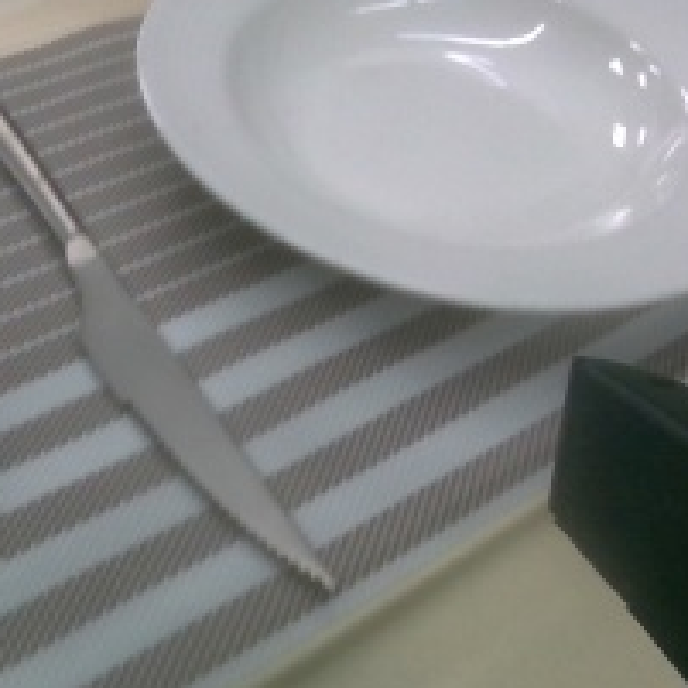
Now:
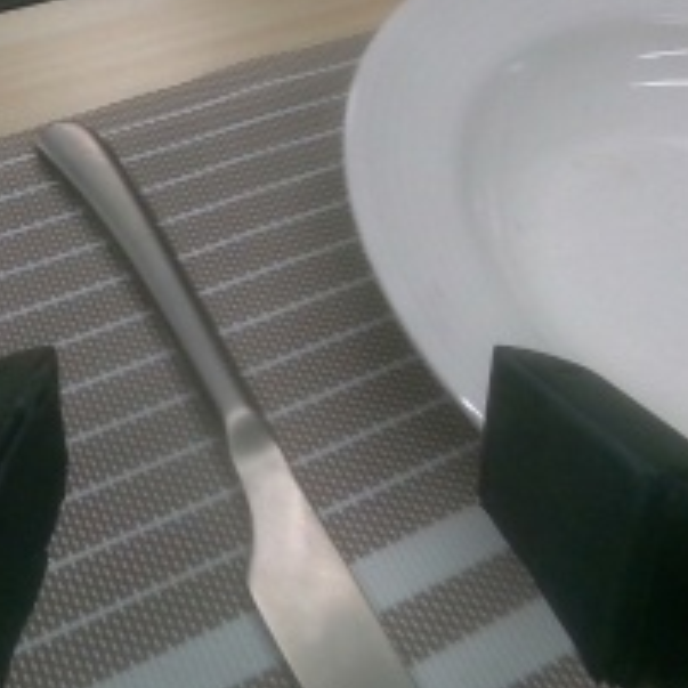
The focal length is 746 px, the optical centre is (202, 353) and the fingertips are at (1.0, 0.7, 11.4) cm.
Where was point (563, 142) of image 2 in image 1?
[310, 59]
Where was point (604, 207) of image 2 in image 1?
[343, 98]
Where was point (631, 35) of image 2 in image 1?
out of view
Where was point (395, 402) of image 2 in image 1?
[195, 229]
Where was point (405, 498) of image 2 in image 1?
[201, 283]
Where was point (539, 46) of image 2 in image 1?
out of view
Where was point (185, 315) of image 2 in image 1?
[41, 188]
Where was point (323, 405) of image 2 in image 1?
[141, 235]
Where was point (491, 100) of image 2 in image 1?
[250, 33]
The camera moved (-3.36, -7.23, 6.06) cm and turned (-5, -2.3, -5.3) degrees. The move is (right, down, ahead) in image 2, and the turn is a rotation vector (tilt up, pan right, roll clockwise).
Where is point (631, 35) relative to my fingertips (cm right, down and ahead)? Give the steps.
Match in image 1: out of view, so can't triangulate
Estimated depth ≈ 21.2 cm
Right of the camera = (x − centre x) × depth / focal length = (631 − 202) × 21.2 / 746 = 12.2 cm
Down from the camera = (y − centre y) × depth / focal length = (35 − 353) × 21.2 / 746 = -9.0 cm
From the fingertips = (right, down, depth) − fingertips = (12.2, -9.0, 21.2) − (1.0, 0.7, 11.4) = (11.2, -9.7, 9.8) cm
Would the fingertips close on that exact spot? no
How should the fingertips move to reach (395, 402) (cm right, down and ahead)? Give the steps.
Match in image 1: (195, 229)
Lens distortion: small
Without the rotation = (195, 229) rotated by (5, 2.3, 5.3) degrees = (240, 162)
Disparity in y = 162 − 402 = -240 px
Pixels from centre = 162 − 353 = -191 px
Depth = (focal length × move down − pixels from centre × move ahead) / disparity = (746 × (-7.23) − (-191) × 6.06) / (-240) = (-5393.58 − (-1157.46)) / (-240) = -4236.12 / (-240) = 17.7 cm
Right of the camera = (x − centre x) × depth / focal length = (395 − 202) × 17.7 / 746 = 4.6 cm
Down from the camera = (y − centre y) × depth / focal length = (402 − 353) × 17.7 / 746 = 1.2 cm
From the fingertips = (right, down, depth) − fingertips = (4.6, 1.2, 17.7) − (1.0, 0.7, 11.4) = (3.6, 0.5, 6.3) cm
Would the fingertips close on that exact spot? no
